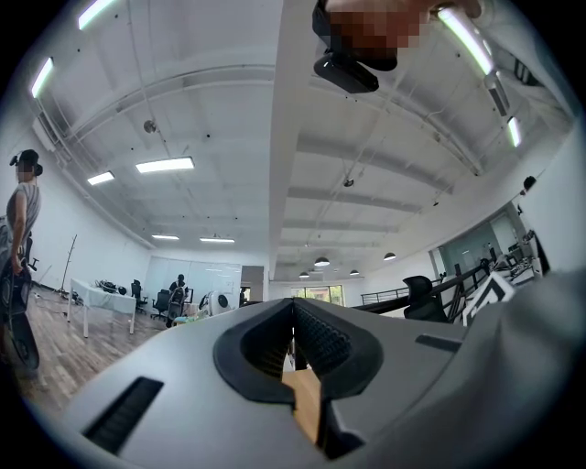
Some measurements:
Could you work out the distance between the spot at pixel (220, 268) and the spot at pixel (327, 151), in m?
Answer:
Close to 5.435 meters.
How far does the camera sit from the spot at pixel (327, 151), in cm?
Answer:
Approximately 249.2 centimeters.
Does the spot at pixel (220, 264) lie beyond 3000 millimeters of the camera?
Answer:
yep
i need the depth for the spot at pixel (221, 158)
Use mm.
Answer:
Roughly 2629 millimeters from the viewpoint.
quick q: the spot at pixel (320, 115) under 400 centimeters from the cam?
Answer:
yep
